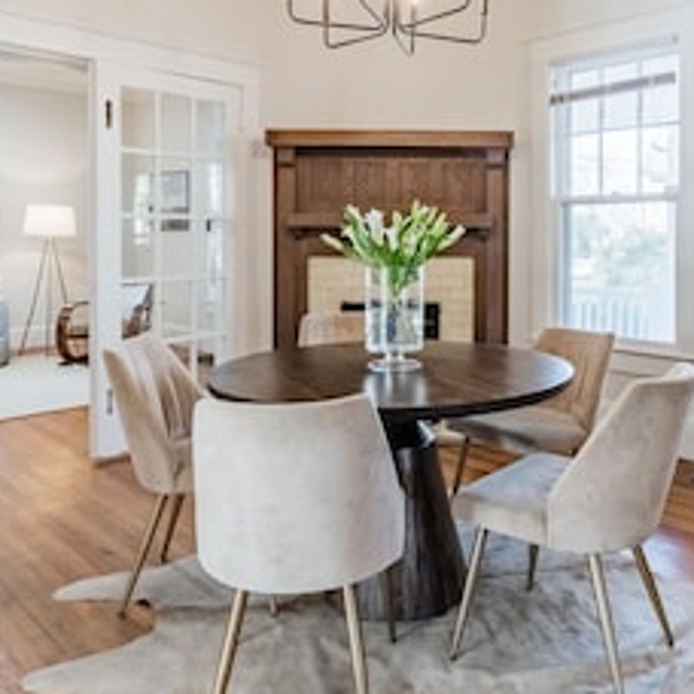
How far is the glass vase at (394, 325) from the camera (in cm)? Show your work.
Edge pixels: (384, 266), (384, 372)
Physical size ≈ 35.0 cm
Size in pixels = 372 - 266 = 106 px
Focal length ≈ 780 px
Distance from the camera = focal length × physical size / size in pixels = 780 × 35.0 / 106 = 257.5 cm
